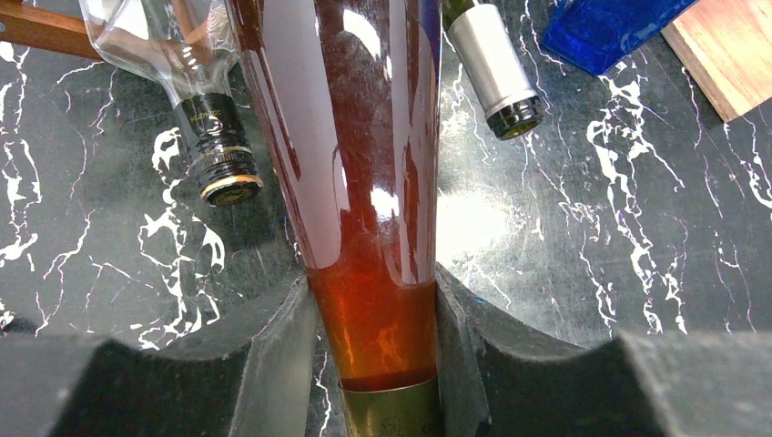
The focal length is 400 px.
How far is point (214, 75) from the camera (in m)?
0.189
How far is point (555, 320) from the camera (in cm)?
27.6
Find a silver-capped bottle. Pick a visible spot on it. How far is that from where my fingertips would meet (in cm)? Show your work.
Where the fingertips would meet: pixel (372, 269), depth ≈ 14.9 cm
Silver-capped bottle: pixel (492, 68), depth ≈ 20.6 cm
Forward = object depth − fingertip depth = 20.6 − 14.9 = 5.7 cm
Right of the fingertips ≈ 6.2 cm
Down from the fingertips ≈ -9.8 cm
Total distance = √(forward² + right² + down²) = √(5.7² + 6.2² + (-9.8)²) = 12.9 cm
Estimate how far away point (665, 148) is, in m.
0.318
